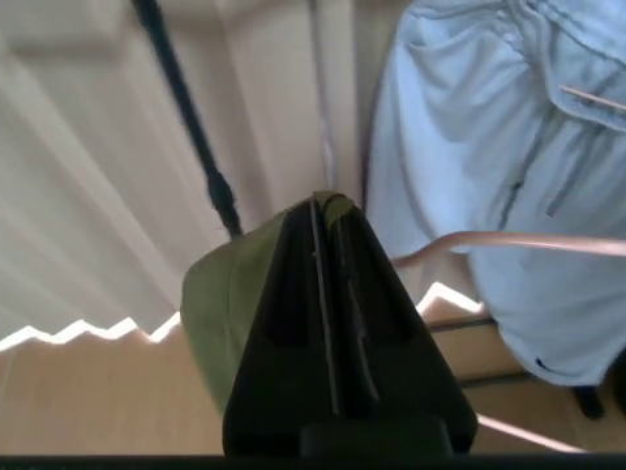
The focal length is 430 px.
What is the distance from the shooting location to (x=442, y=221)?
0.779 meters

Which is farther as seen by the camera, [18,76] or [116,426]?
[116,426]

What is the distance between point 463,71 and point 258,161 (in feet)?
1.421

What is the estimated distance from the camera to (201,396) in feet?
4.265

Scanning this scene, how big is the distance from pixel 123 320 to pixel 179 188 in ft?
2.186

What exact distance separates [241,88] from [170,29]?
16.2cm

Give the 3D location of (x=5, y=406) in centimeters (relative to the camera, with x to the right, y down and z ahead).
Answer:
(-101.6, 56.9, 136.2)

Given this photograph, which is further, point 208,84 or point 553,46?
point 208,84

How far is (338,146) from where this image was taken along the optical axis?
0.753 meters

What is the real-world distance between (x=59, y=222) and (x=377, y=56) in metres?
0.733

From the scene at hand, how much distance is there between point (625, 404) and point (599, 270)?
0.703m

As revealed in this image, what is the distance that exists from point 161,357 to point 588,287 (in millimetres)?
1205

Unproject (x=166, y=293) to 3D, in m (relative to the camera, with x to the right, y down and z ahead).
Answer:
(-0.431, 0.170, 1.240)

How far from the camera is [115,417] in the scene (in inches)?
51.12

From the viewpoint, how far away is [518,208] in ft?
2.139

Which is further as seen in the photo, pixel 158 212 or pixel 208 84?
pixel 158 212

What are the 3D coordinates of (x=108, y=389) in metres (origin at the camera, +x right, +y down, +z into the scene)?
(-0.658, 0.498, 1.347)

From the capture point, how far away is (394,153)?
75.8cm

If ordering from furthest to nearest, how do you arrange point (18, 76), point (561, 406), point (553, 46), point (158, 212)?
point (561, 406)
point (158, 212)
point (18, 76)
point (553, 46)

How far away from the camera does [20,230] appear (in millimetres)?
903

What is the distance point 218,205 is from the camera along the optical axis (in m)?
0.602

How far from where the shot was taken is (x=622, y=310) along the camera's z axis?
67.9 centimetres

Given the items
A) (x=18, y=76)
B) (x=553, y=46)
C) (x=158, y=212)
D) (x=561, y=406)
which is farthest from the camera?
(x=561, y=406)
